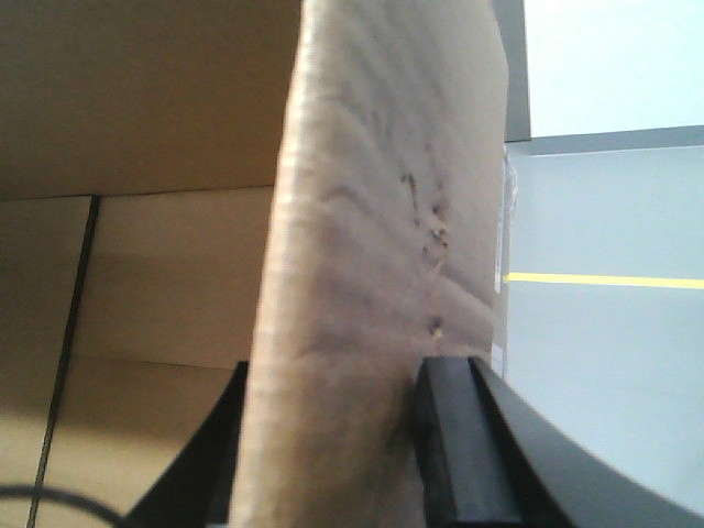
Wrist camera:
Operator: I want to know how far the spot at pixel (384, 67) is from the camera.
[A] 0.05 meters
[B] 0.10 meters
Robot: B
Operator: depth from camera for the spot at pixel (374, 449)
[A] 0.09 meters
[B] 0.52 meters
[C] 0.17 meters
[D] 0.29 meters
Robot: A
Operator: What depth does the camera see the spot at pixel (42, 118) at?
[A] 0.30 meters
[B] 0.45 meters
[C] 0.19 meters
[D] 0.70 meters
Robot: A
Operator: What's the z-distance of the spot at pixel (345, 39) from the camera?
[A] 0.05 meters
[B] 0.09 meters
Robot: B
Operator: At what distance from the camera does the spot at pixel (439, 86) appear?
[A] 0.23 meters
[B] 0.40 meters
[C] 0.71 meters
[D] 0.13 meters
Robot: D
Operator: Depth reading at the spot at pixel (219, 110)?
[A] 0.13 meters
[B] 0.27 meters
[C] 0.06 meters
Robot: B
